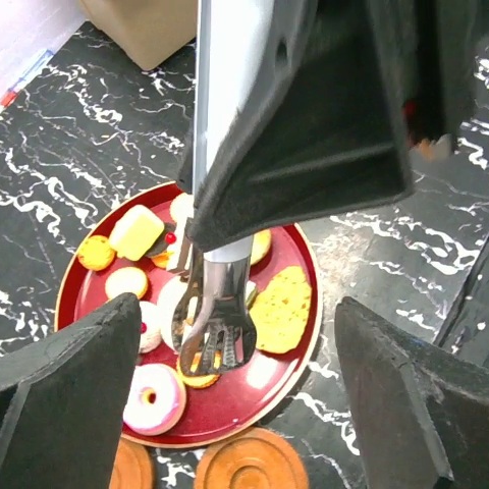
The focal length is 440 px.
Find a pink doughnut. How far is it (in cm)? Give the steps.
Position in the image: (159, 396)
Opposite edges: (147, 435), (166, 366)
Apparent span = √((166 − 147)² + (435 − 366)²) = 72 px
True span ≈ 6.7 cm
Depth = focal length × true span ÷ apparent span = 440 × 6.7 ÷ 72 = 40.9 cm
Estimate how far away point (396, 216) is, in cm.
49.9
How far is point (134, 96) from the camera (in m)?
0.651
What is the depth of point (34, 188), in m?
0.617
